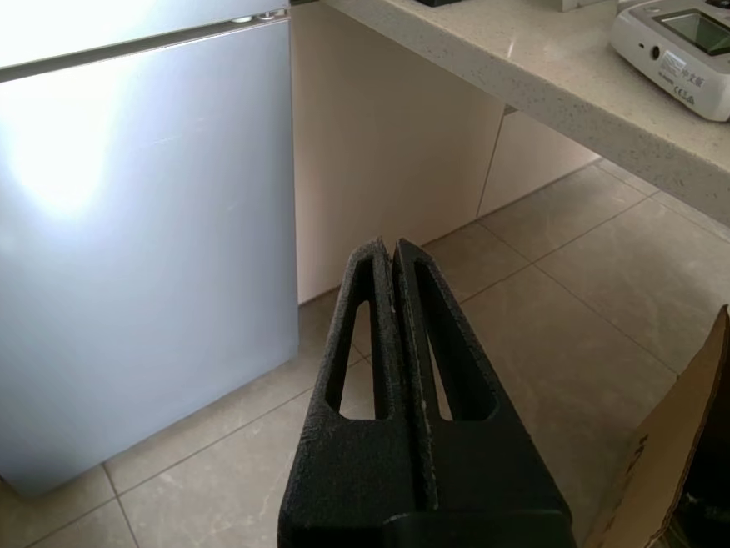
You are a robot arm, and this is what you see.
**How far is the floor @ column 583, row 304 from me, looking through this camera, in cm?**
Around 141.3 cm.

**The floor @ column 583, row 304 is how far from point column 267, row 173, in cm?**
About 93.7 cm apart.

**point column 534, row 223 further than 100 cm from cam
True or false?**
true

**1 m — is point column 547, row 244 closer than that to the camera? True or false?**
false

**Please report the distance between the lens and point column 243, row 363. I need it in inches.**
That's 44.0 in.

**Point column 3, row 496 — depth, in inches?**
Maybe 39.4 in.

